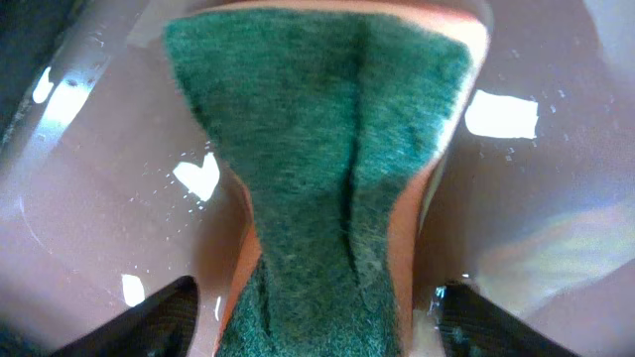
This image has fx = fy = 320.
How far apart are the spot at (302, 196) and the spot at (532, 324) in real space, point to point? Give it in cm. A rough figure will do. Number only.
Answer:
9
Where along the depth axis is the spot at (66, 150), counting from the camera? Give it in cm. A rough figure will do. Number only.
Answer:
9
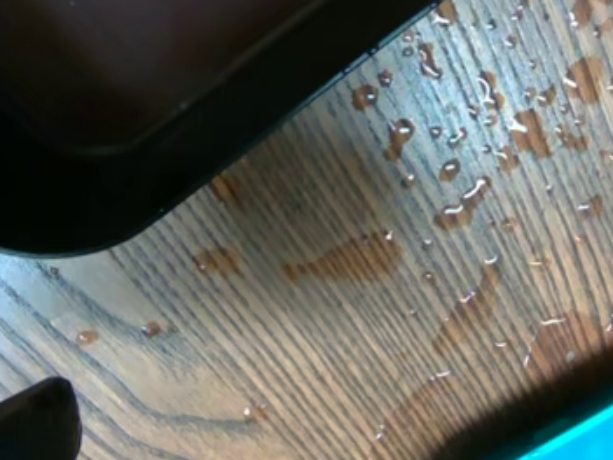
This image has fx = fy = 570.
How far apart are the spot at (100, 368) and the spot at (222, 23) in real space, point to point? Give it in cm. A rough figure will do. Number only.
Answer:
10
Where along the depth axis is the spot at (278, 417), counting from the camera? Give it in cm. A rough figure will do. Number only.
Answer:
17
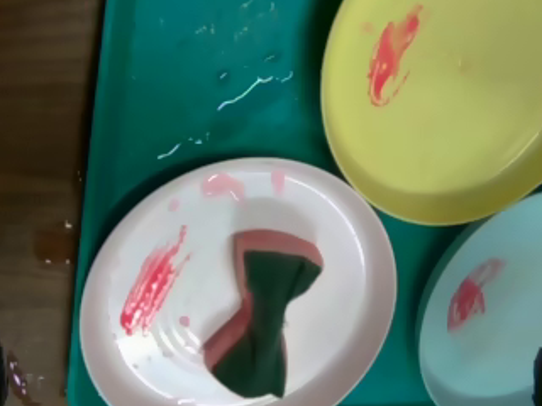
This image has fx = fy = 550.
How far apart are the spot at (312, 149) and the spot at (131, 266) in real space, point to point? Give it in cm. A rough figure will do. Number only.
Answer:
12
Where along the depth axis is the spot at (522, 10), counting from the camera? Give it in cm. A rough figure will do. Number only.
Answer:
31
